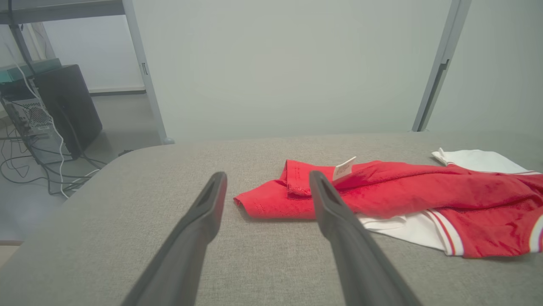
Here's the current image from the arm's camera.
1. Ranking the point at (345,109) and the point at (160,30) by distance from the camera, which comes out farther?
The point at (345,109)
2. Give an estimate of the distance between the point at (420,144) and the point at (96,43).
~3268 mm
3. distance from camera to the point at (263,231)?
~243 mm
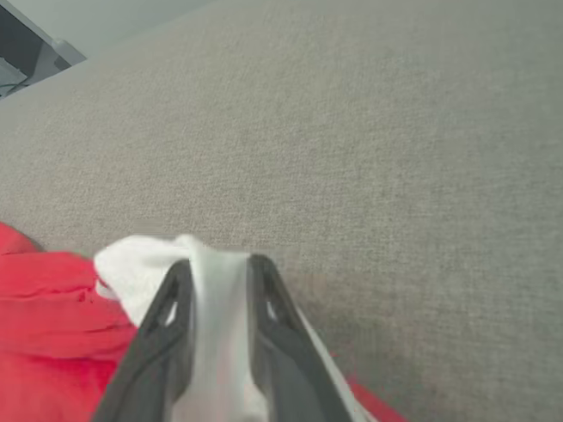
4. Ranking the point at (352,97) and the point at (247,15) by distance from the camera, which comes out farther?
The point at (247,15)
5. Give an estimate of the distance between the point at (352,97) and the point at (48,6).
~760 mm
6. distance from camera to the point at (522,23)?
~174 mm
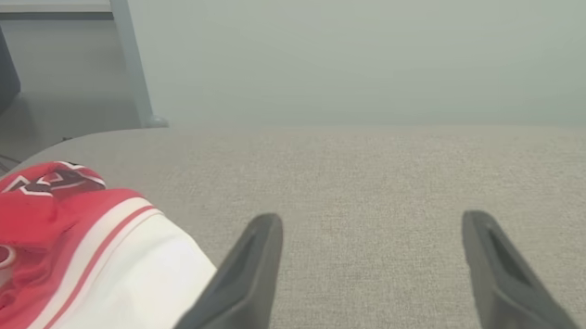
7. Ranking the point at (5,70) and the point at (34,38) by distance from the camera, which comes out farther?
The point at (34,38)
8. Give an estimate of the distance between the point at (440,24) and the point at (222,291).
~740 mm
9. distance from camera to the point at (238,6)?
~771 mm
